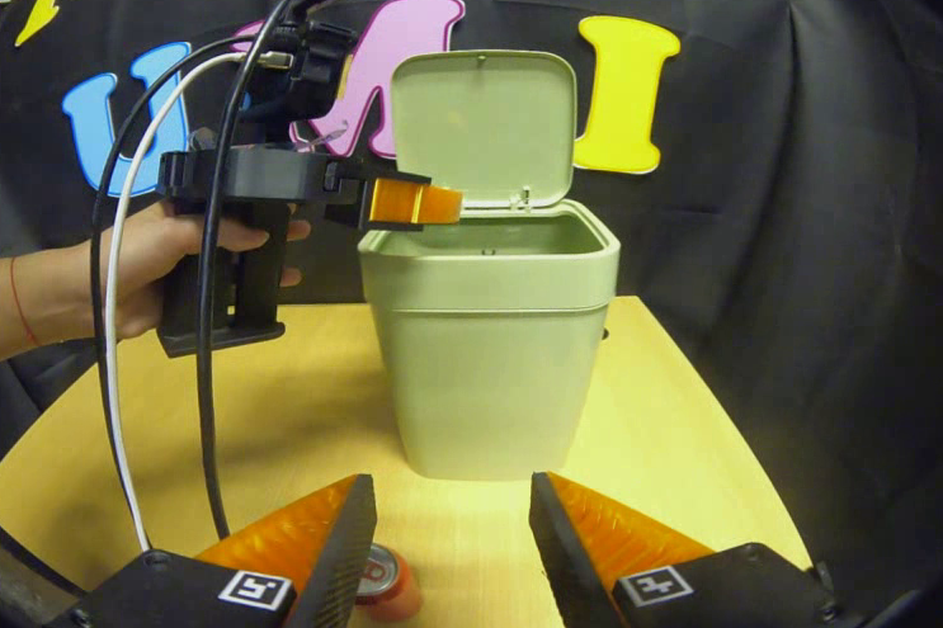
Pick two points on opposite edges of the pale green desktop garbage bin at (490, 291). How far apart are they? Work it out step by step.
Physical size: about 19.0 cm
Opposite edges: (361, 265), (617, 265)
Size in pixels = 617 - 361 = 256 px
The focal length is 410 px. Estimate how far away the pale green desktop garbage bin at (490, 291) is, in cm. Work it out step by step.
Distance from the camera = focal length * physical size / size in pixels = 410 * 19.0 / 256 = 30.4 cm
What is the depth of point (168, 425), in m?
0.477
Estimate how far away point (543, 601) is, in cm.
25.8
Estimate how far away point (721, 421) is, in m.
0.434
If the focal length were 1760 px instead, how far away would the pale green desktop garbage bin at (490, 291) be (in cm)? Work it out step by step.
Distance from the camera = focal length * physical size / size in pixels = 1760 * 19.0 / 256 = 130.6 cm
